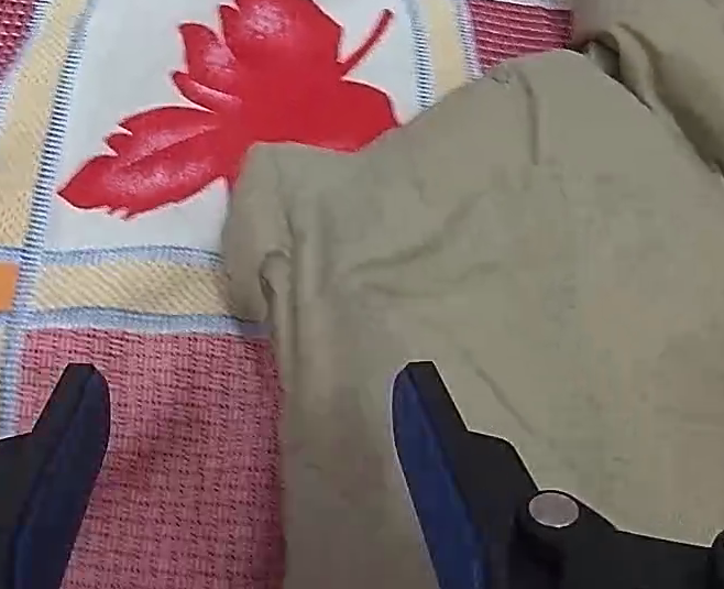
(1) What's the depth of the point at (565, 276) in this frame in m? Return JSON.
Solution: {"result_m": 0.211}
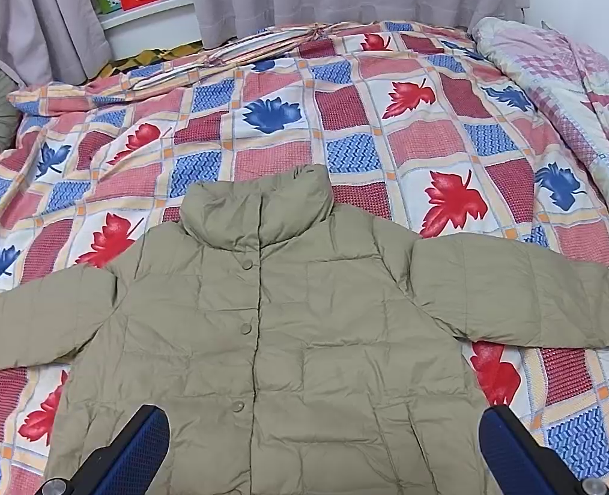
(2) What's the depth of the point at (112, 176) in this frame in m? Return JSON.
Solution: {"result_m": 0.677}
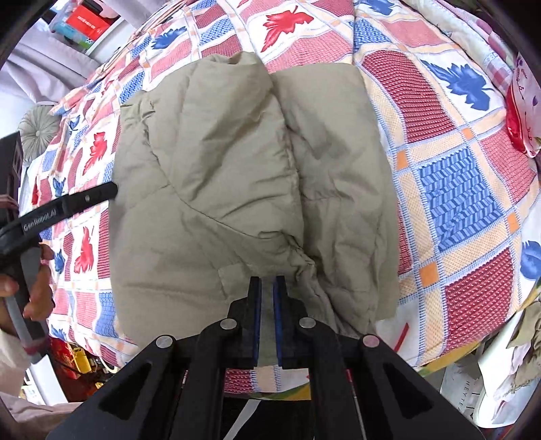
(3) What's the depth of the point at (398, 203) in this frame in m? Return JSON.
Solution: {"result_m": 0.168}
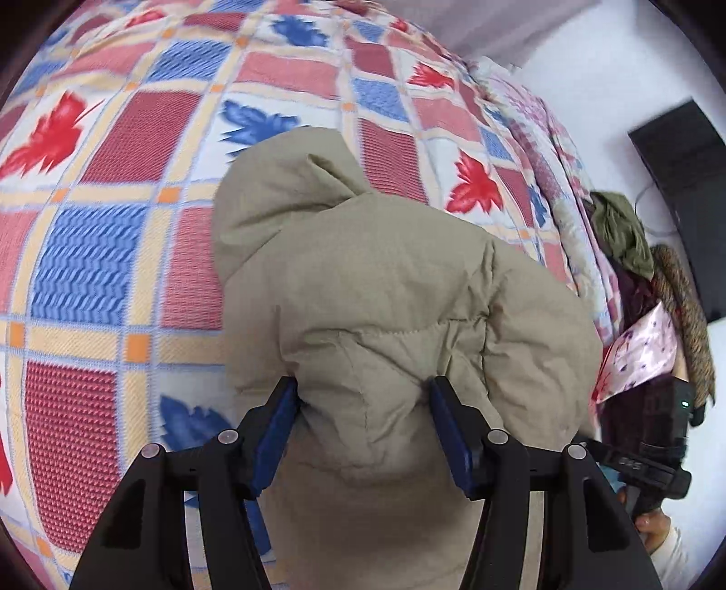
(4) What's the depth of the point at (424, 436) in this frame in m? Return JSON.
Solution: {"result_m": 0.108}
